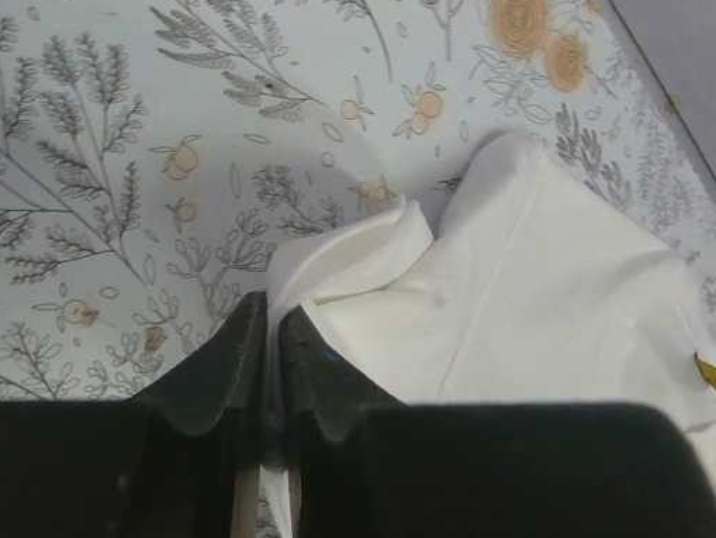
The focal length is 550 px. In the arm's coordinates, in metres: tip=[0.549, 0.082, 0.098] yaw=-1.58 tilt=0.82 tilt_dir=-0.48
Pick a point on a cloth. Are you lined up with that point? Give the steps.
Cloth: pixel (543, 297)
Where the gripper would land if lowered straight down: (191, 259)
Error right in the image ≈ 0.192 m
Error up in the image ≈ -0.035 m
Image right, in the arm's axes = (cos(yaw), sin(yaw)) = (cos(-1.58), sin(-1.58)) = (-0.009, -1.000)
Image up, in the arm's axes = (-sin(yaw), cos(yaw)) = (1.000, -0.009)
Move = error right · image right + error up · image up = 0.192 · (-0.009, -1.000) + (-0.035) · (1.000, -0.009) = (-0.037, -0.192) m
New position = tip + move = (0.549, 0.082) + (-0.037, -0.192) = (0.512, -0.110) m
Length of the move = √((-0.037)² + (-0.192)²) = 0.196 m
Lined up (within 0.02 m)? 0.196 ≥ 0.02, so no
